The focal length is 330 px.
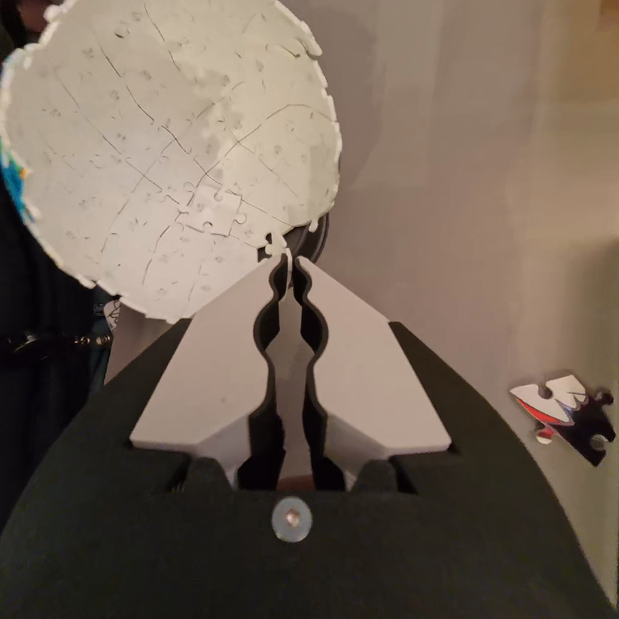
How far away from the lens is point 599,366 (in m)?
0.154

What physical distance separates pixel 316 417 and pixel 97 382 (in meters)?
0.249

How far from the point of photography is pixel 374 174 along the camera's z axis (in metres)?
0.189

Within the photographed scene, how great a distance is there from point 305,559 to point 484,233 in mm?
169

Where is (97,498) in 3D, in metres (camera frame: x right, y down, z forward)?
(-0.035, 0.031, 0.055)

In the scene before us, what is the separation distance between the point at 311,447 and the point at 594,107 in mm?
219

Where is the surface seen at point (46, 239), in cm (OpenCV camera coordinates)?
(-9.1, -2.4, 10.8)

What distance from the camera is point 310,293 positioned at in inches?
4.20

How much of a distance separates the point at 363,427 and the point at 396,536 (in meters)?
0.021

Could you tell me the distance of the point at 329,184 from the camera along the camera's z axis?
14.8 cm

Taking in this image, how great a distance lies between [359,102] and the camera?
19.6 centimetres

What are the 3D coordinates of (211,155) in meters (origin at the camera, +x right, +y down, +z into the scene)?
(-0.053, -0.082, 0.170)

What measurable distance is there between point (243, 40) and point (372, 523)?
0.165 m

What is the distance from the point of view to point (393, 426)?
2.76 inches

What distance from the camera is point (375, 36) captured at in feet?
0.648

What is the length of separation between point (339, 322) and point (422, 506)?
0.050 m

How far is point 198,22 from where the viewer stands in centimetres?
12.3

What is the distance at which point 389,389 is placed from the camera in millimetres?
78
